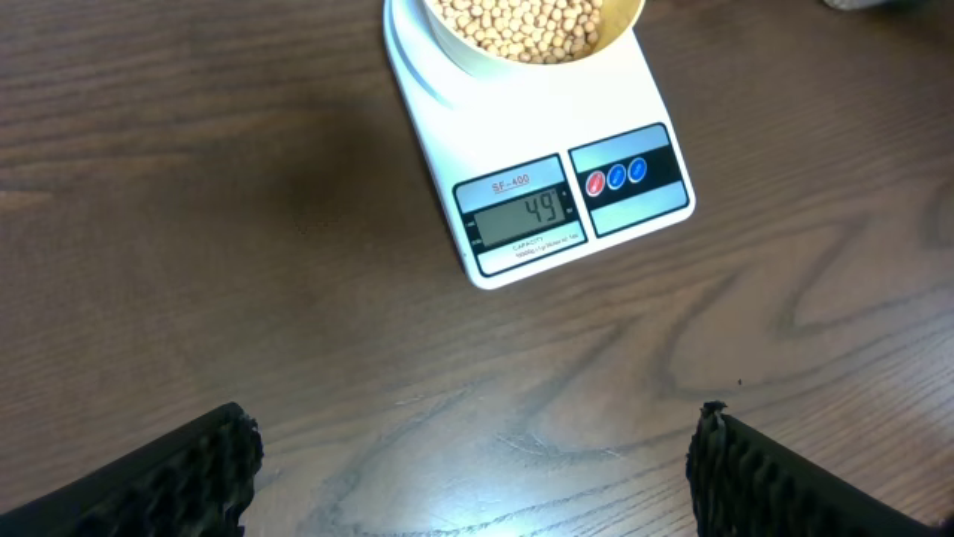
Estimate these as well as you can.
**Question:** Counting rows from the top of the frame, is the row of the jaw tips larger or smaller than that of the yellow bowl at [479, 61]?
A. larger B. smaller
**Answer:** A

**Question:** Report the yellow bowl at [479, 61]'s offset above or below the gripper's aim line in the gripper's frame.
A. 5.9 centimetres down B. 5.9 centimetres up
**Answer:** B

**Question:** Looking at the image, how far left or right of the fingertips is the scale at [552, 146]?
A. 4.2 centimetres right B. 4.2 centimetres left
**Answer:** A

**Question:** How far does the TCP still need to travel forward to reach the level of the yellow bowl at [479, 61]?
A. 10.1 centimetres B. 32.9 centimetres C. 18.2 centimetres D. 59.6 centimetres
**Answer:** C

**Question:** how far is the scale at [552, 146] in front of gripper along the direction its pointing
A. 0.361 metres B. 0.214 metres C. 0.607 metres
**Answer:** B

